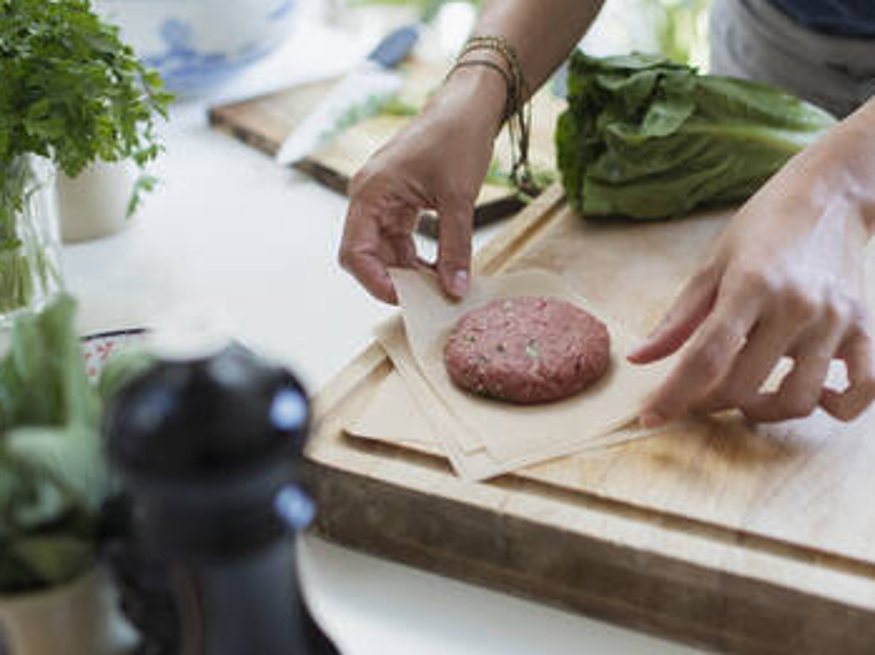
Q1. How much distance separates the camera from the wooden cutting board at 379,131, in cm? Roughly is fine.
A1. 144 cm

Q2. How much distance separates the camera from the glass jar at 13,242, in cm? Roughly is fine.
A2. 111 cm

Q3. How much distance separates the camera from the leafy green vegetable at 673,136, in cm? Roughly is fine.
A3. 127 cm

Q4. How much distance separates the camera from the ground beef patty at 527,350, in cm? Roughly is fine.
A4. 108 cm

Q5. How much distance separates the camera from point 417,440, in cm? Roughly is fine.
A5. 103 cm

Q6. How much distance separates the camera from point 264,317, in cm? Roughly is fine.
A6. 121 cm

